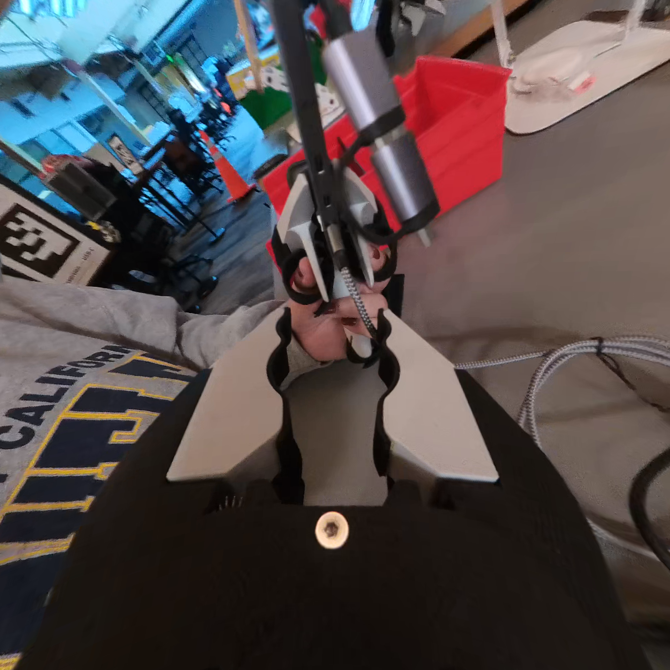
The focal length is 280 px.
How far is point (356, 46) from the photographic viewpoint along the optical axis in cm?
7.0

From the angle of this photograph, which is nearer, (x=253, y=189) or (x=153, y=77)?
(x=253, y=189)

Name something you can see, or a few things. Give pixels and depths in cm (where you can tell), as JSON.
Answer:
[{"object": "braided usb-c cable", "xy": [357, 297]}, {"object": "hub", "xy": [313, 138], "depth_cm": 10.6}, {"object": "red bin", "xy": [456, 127], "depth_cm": 27.2}]

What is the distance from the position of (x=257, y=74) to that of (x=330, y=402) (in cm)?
60.7

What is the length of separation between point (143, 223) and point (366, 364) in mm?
2747

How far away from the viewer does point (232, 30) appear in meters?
4.42

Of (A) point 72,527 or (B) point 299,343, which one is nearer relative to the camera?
(A) point 72,527

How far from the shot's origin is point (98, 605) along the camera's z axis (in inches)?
1.76

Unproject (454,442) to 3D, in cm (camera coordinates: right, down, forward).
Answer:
(3.0, 2.7, 7.0)

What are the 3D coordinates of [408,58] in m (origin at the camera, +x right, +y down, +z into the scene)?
(0.150, -0.566, 0.575)

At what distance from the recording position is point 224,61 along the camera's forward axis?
14.614 ft

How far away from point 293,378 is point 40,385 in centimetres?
20.0

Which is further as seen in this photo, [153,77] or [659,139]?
[153,77]

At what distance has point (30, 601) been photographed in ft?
0.47

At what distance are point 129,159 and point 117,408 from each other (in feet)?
10.18

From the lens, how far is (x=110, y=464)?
0.651ft

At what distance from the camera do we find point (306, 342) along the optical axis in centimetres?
25.6

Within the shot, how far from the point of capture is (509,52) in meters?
0.41
